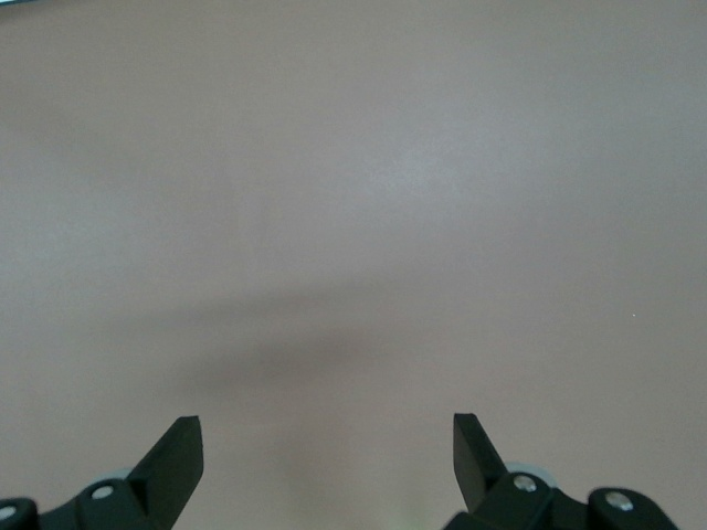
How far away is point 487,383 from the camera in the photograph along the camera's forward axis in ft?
2.153

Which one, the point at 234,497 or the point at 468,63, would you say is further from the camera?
the point at 234,497

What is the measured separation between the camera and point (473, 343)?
2.133 feet

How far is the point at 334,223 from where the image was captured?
638 millimetres

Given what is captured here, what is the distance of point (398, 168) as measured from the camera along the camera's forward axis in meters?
0.625

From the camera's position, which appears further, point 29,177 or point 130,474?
point 29,177

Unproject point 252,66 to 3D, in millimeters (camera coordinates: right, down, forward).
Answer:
(-150, -290, 615)

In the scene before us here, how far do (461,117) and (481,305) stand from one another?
27.7 centimetres

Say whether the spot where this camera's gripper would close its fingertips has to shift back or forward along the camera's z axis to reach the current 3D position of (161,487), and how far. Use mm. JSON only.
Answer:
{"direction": "back", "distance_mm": 44}

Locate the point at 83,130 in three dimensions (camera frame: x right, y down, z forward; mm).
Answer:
(-409, -204, 634)

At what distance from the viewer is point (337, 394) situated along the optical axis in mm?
667

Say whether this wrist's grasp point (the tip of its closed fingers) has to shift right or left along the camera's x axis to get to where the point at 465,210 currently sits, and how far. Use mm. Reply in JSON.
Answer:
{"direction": "right", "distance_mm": 171}

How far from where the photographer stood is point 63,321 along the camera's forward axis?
0.669 metres

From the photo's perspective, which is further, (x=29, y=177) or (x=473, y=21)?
(x=29, y=177)

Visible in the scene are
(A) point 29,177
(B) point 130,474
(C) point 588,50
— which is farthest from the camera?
(A) point 29,177

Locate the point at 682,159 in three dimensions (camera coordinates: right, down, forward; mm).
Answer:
(467, -154, 607)

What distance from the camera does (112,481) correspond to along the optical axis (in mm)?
110

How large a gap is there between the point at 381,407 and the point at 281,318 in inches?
8.26

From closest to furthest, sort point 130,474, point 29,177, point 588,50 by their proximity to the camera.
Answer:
point 130,474 → point 588,50 → point 29,177

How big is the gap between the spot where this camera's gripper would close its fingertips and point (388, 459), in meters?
0.572

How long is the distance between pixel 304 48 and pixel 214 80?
0.138m

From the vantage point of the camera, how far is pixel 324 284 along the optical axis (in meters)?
0.648

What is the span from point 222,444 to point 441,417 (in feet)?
1.153

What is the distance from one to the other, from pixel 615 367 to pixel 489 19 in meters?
0.544

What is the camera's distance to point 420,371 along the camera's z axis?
0.658 meters

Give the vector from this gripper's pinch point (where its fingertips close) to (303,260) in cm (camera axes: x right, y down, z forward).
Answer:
(-6.9, -7.0, 48.2)

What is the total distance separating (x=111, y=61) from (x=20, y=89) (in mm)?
145
